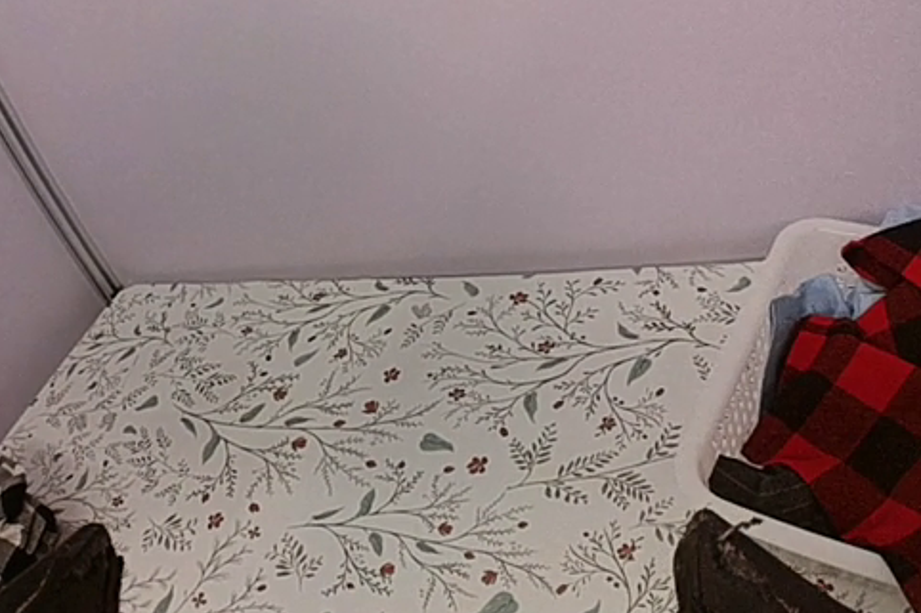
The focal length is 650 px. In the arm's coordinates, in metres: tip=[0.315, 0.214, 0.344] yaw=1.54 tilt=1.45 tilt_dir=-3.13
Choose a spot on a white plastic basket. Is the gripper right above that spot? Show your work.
White plastic basket: at (803, 253)
Spot straight below the gripper: below the image
Gap right in the image: about 0.243 m
Gap up in the image: about 0.292 m
Image right, in the arm's axes = (cos(yaw), sin(yaw)) = (cos(1.54), sin(1.54)) = (0.031, 1.000)
Image up, in the arm's axes = (-sin(yaw), cos(yaw)) = (-1.000, 0.031)
Move = gap right * image right + gap up * image up = 0.243 * (0.031, 1.000) + 0.292 * (-1.000, 0.031) = (-0.284, 0.252) m
Target = tip + move = (0.315, 0.214) + (-0.284, 0.252) = (0.031, 0.466) m
Length of the move = sqrt((-0.284)^2 + 0.252^2) = 0.380 m
Lined up (within 0.02 m)? 0.380 >= 0.02, so no
